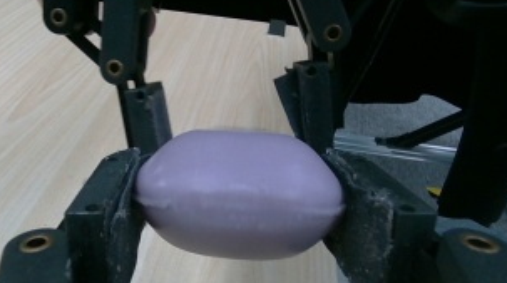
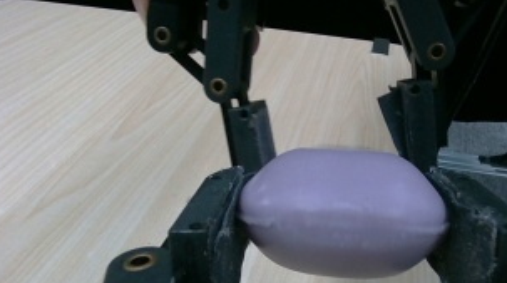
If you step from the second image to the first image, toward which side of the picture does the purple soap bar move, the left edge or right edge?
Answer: Left edge.
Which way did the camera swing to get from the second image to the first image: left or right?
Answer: Right.
